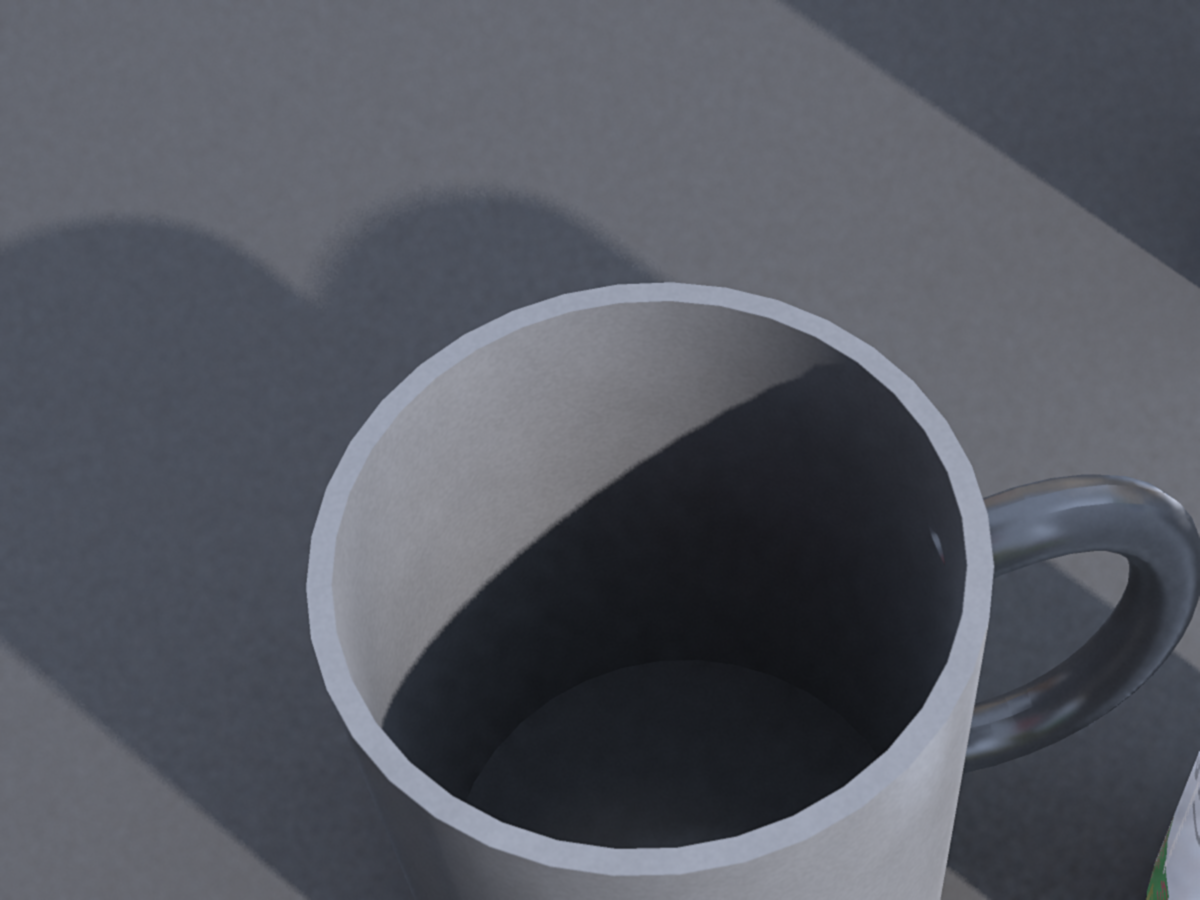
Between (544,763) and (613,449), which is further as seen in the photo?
(544,763)

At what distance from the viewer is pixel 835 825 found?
0.214 metres

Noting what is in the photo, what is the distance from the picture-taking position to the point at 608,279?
1.269 feet

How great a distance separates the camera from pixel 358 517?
0.246 m

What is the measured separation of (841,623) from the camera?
302 mm

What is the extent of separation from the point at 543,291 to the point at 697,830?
11.7 cm

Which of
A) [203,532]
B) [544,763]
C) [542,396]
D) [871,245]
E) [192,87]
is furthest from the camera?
[192,87]

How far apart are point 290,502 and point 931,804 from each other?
16.3 centimetres

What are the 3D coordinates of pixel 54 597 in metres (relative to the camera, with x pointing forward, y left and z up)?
(0.356, 0.097, -0.026)

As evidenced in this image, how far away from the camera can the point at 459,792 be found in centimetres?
31.9

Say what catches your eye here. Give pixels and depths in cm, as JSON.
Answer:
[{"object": "mug", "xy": [695, 607], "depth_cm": 32.0}]

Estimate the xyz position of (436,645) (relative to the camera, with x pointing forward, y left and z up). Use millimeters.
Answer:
(288, 24, -28)

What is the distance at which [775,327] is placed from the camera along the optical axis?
0.252 m

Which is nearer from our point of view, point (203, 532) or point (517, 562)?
point (517, 562)

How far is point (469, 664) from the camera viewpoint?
0.303 meters

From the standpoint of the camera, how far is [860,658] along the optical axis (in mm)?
305

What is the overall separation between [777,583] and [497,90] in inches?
6.10

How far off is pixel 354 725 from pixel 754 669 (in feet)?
0.398
